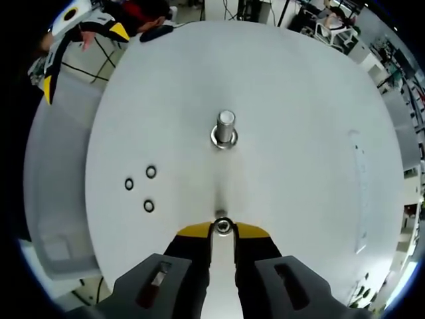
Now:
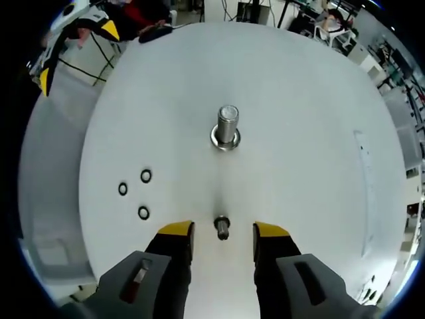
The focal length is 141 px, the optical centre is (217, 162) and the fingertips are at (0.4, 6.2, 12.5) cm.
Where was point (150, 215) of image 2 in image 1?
[154, 208]
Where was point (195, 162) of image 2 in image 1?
[196, 160]
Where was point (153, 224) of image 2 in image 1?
[157, 217]
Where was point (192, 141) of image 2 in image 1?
[193, 140]
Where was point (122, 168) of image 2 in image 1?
[127, 164]
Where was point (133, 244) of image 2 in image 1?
[138, 236]
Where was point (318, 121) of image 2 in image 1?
[313, 122]
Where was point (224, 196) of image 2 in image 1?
[223, 192]
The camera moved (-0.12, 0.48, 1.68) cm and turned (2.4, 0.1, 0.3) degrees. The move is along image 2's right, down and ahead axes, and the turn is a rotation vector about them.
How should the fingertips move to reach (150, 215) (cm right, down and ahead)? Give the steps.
Match in image 1: (154, 208)
Lens distortion: too large to triangulate
Estimated depth ≈ 16.0 cm
Right of the camera ≈ -8.8 cm
Down from the camera ≈ 6.9 cm
From the fingertips = (right, down, depth) - fingertips = (-8.8, 6.9, 16.0) - (0.4, 6.2, 12.5) = (-9.2, 0.7, 3.5) cm
Between the fingers? no
